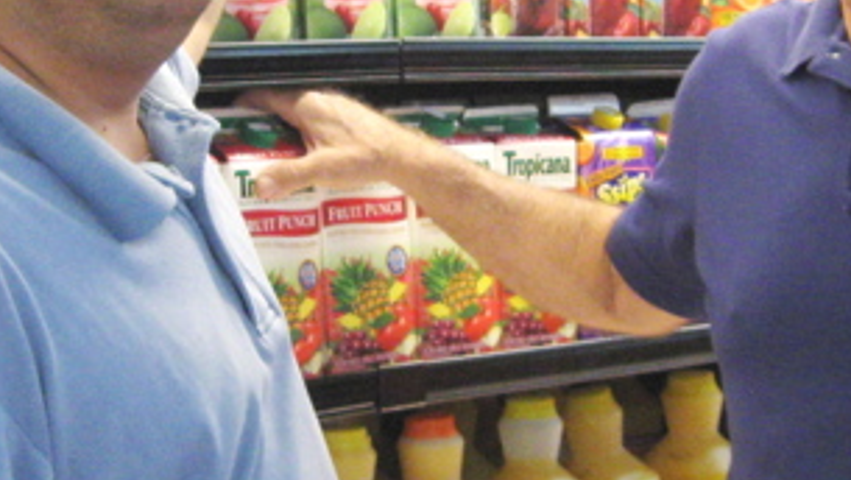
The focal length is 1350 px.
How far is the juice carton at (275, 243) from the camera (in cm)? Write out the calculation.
Edges: (225, 113), (324, 366)
Real size ~ 38.6 cm
Apparent size = sqrt((324 - 225)**2 + (366 - 113)**2) = 272 px
Distance from the camera = focal length * real size / apparent size = 1350 * 38.6 / 272 = 191.6 cm
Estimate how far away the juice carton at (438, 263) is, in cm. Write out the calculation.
Edges: (440, 107), (469, 354)
Real size ~ 37.8 cm
Apparent size = sqrt((469 - 440)**2 + (354 - 107)**2) = 249 px
Distance from the camera = focal length * real size / apparent size = 1350 * 37.8 / 249 = 204.9 cm
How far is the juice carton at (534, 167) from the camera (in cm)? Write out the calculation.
Edges: (516, 104), (554, 344)
Real size ~ 38.0 cm
Apparent size = sqrt((554 - 516)**2 + (344 - 104)**2) = 243 px
Distance from the camera = focal length * real size / apparent size = 1350 * 38.0 / 243 = 211.1 cm
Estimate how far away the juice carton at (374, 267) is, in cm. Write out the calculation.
Edges: (364, 187), (373, 364)
Real size ~ 26.0 cm
Apparent size = sqrt((373 - 364)**2 + (364 - 187)**2) = 177 px
Distance from the camera = focal length * real size / apparent size = 1350 * 26.0 / 177 = 198.3 cm
